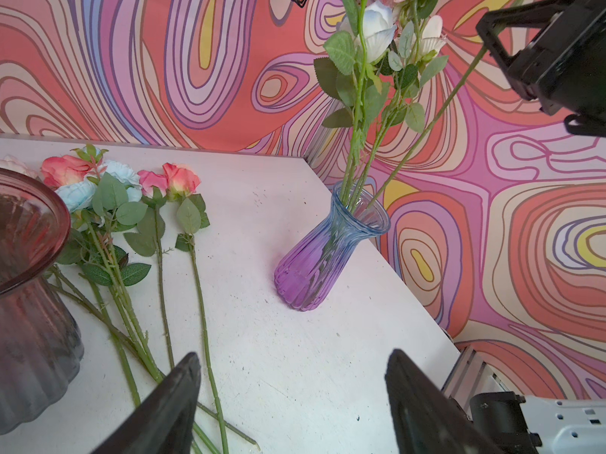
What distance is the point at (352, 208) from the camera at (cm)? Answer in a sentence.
The camera sees the point at (352, 208) at a depth of 39.6cm.
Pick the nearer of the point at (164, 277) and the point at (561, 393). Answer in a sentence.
From the camera's viewpoint, the closer of the point at (164, 277) and the point at (561, 393) is the point at (164, 277).
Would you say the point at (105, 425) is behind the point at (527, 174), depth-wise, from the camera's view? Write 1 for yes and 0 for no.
0
